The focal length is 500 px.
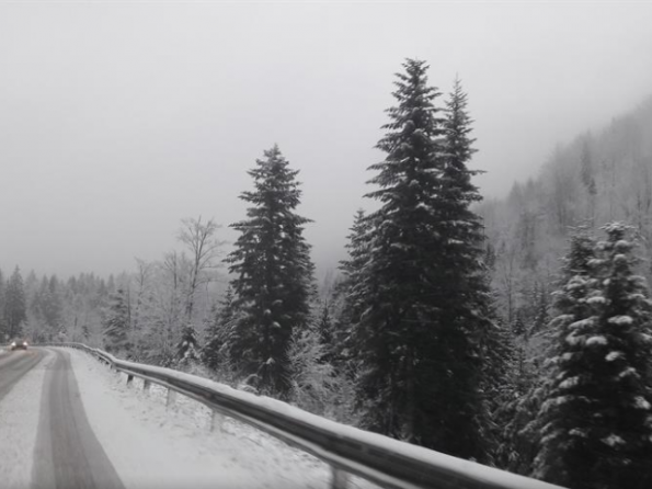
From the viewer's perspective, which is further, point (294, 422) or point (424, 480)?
point (294, 422)

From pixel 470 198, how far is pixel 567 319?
216 inches

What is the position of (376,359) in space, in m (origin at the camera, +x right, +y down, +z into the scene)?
(1.76, 4.01, 17.39)

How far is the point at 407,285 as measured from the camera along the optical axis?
1639 centimetres

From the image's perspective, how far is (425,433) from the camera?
16.0 meters

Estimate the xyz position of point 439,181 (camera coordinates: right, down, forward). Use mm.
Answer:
(3967, -2197, 17419)

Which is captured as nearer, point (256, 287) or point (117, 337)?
point (256, 287)

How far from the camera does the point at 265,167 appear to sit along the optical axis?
25.8 m

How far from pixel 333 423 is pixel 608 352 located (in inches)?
523

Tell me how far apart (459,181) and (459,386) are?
25.3 ft

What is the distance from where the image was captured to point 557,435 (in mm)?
16099

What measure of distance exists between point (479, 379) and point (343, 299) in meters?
16.4

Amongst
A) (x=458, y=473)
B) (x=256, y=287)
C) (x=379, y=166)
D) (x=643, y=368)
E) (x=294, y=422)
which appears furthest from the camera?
(x=256, y=287)

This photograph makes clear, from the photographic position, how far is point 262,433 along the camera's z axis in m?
8.57

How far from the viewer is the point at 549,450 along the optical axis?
16.5 m

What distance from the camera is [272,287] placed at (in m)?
23.8

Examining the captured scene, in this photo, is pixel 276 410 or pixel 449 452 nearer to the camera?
pixel 276 410

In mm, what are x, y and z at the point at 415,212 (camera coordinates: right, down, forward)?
(3096, -1115, 17219)

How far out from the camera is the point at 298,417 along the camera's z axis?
588 centimetres

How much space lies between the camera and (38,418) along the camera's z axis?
8368 millimetres

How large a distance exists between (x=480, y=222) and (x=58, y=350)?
171ft

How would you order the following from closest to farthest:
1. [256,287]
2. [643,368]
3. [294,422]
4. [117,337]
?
[294,422]
[643,368]
[256,287]
[117,337]

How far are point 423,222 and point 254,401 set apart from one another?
11484mm
